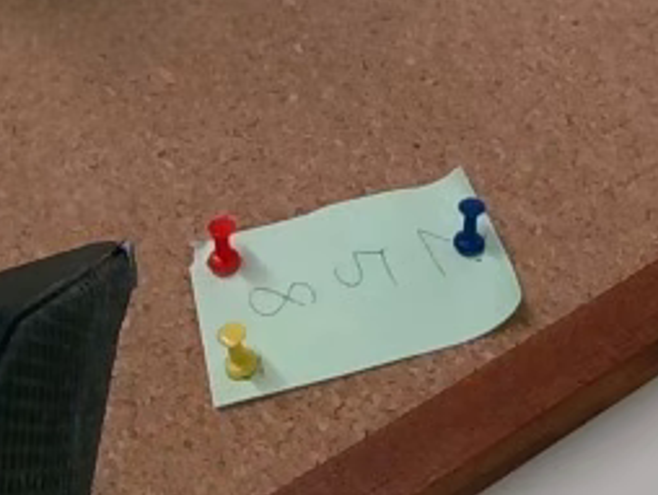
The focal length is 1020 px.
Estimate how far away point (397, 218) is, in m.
0.257
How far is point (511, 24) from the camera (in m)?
0.310
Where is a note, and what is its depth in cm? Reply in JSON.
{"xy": [343, 288], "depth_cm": 24.3}
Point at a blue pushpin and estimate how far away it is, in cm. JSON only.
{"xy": [470, 242], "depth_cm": 24.6}
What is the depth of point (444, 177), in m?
0.265
